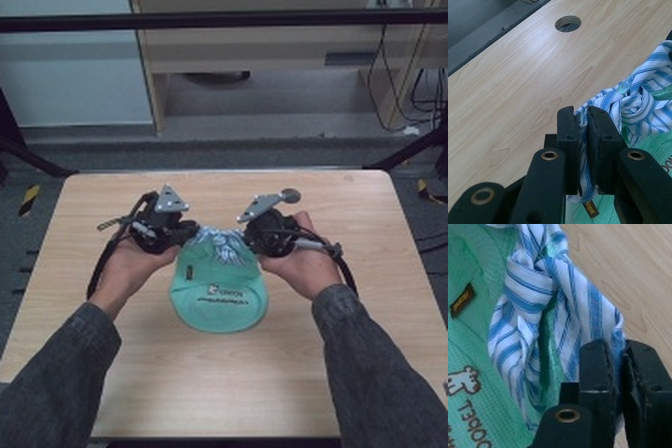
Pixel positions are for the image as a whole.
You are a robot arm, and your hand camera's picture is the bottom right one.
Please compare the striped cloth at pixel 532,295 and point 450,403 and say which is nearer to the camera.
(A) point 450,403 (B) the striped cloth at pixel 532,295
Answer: B
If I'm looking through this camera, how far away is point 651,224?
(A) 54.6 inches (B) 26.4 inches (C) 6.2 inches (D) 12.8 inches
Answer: D
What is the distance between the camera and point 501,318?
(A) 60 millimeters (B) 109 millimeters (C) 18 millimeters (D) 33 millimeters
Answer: B
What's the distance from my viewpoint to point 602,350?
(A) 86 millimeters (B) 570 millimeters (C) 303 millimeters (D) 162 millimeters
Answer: A
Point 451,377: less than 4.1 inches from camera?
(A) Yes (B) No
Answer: B
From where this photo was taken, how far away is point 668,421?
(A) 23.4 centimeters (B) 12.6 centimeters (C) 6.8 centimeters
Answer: C
